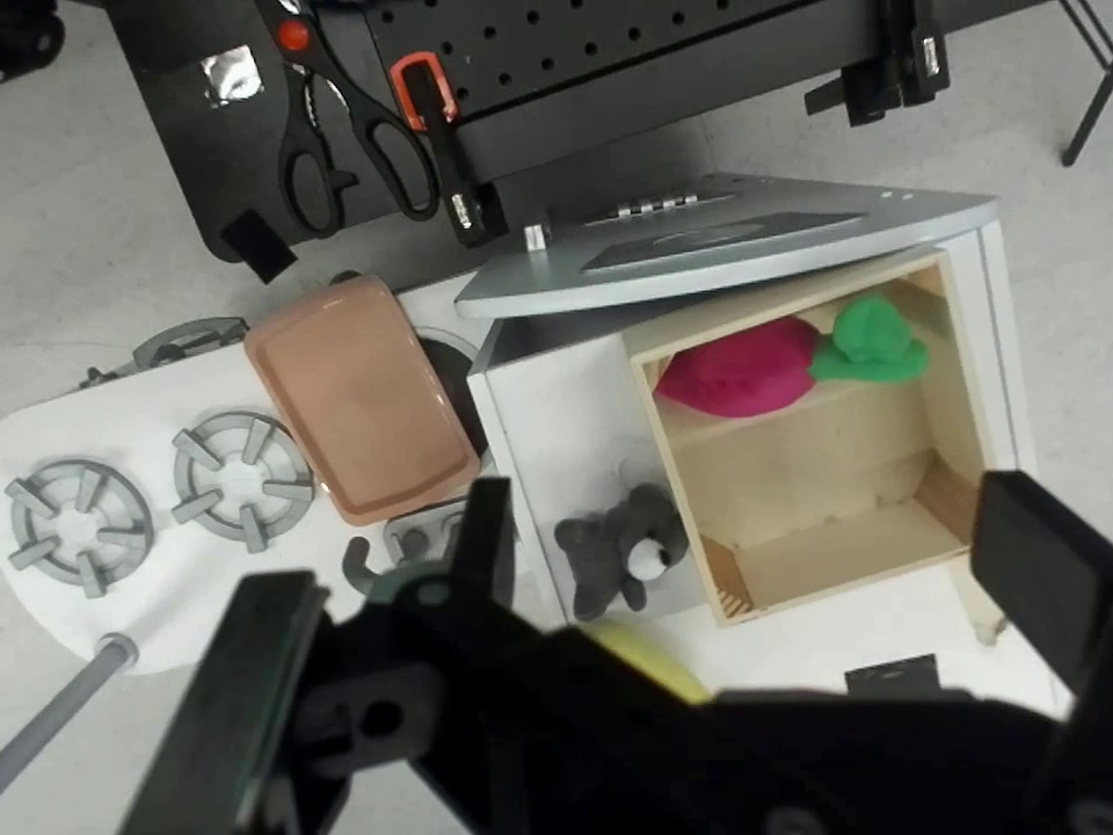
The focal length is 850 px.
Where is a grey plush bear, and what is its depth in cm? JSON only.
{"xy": [624, 543], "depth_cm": 40.7}
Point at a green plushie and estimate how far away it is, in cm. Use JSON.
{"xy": [871, 351], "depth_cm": 36.1}
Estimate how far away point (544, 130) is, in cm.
49.6
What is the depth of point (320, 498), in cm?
84.1
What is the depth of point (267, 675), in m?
0.096
